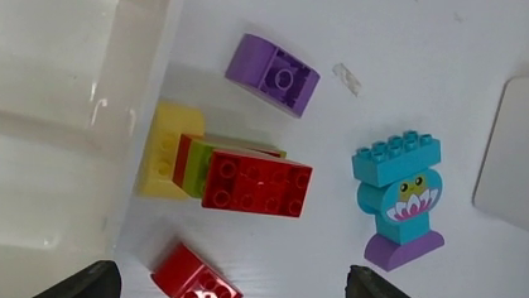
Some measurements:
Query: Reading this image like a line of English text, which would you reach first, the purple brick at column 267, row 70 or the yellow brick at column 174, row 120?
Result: the yellow brick
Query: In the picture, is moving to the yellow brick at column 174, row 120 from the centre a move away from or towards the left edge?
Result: towards
